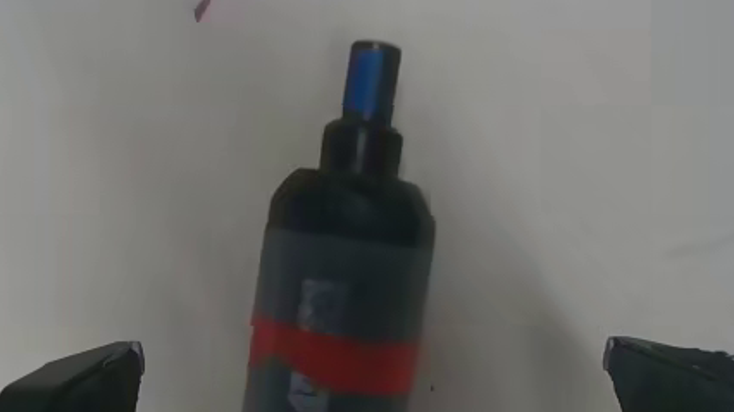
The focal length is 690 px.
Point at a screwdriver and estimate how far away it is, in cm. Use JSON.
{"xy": [348, 238], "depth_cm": 11.6}
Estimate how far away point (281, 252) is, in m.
0.12
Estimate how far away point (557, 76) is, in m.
0.13
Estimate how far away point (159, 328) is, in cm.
14.9
